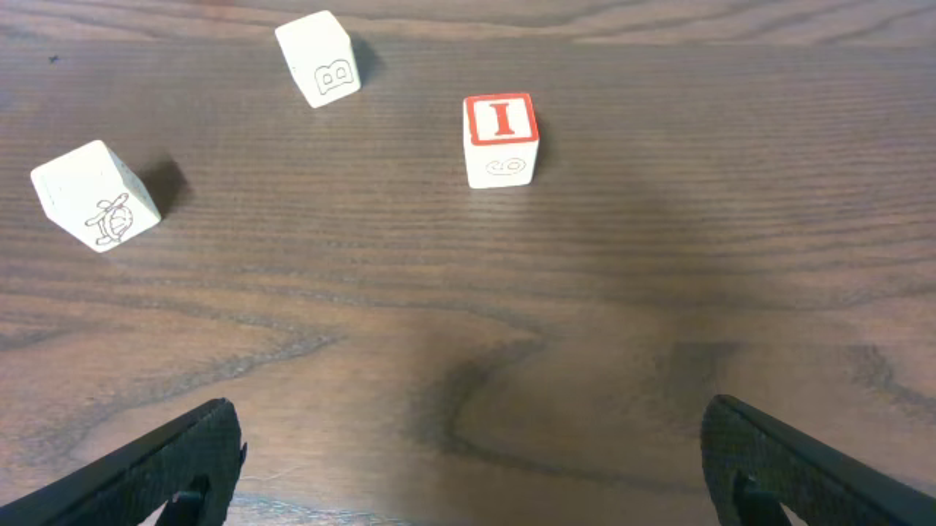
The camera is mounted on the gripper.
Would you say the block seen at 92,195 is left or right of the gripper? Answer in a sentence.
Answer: The lateral correction needed for the block seen at 92,195 is to the left.
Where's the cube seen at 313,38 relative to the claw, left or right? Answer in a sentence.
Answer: The side of the gripper that the cube seen at 313,38 is on is the left.
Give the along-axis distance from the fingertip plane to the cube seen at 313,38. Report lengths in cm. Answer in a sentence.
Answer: The gripper's remaining advance to be level with the cube seen at 313,38 is 18.3 centimeters.
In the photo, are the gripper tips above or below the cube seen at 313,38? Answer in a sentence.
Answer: The gripper tips appear below the cube seen at 313,38 in the photo.
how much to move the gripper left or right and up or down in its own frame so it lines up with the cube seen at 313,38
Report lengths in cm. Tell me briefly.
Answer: Shift 7.5 centimeters to the left and 7.4 centimeters up.
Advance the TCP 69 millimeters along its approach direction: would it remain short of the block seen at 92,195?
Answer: yes
